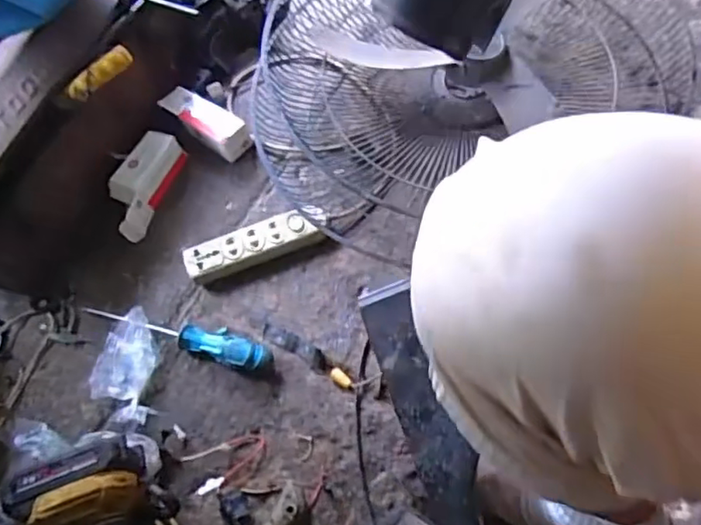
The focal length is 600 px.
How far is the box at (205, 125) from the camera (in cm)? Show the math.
Opposite edges: (170, 92), (248, 151)
Actual size ≈ 13.5 cm
Apparent size = √((248 − 170)² + (151 − 92)²) = 98 px
Depth = focal length × actual size ÷ apparent size = 600 × 13.5 ÷ 98 = 82.7 cm
